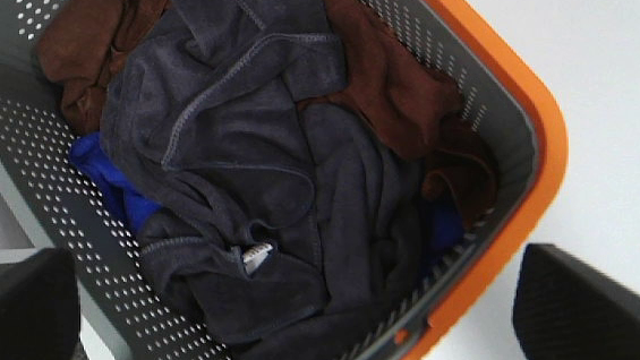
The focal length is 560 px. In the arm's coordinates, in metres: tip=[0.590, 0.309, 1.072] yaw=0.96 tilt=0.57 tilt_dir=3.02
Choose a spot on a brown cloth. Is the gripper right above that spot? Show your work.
Brown cloth: pixel (84, 48)
Where the gripper would land: (399, 238)
Offset right in the image ≈ -0.254 m
Offset up in the image ≈ 0.148 m
Image right, in the arm's axes = (cos(yaw), sin(yaw)) = (cos(0.96), sin(0.96)) = (0.574, 0.819)
Image up, in the arm's axes = (-sin(yaw), cos(yaw)) = (-0.819, 0.574)
Move = offset right × image right + offset up × image up = -0.254 × (0.574, 0.819) + 0.148 × (-0.819, 0.574) = (-0.267, -0.123) m
Target = tip + move = (0.590, 0.309) + (-0.267, -0.123) = (0.323, 0.186) m
Distance to move = √((-0.267)² + (-0.123)²) = 0.294 m
Lined up (within 0.02 m)? 0.294 ≥ 0.02, so no
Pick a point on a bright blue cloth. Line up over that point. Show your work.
Bright blue cloth: pixel (124, 200)
Where the gripper would land: (399, 238)
Offset right in the image ≈ -0.216 m
Offset up in the image ≈ 0.023 m
Image right, in the arm's axes = (cos(yaw), sin(yaw)) = (cos(0.96), sin(0.96)) = (0.574, 0.819)
Image up, in the arm's axes = (-sin(yaw), cos(yaw)) = (-0.819, 0.574)
Move = offset right × image right + offset up × image up = -0.216 × (0.574, 0.819) + 0.023 × (-0.819, 0.574) = (-0.143, -0.164) m
Target = tip + move = (0.590, 0.309) + (-0.143, -0.164) = (0.447, 0.145) m
Distance to move = √((-0.143)² + (-0.164)²) = 0.218 m
Lined up before the move (within 0.02 m)? 0.218 ≥ 0.02, so no
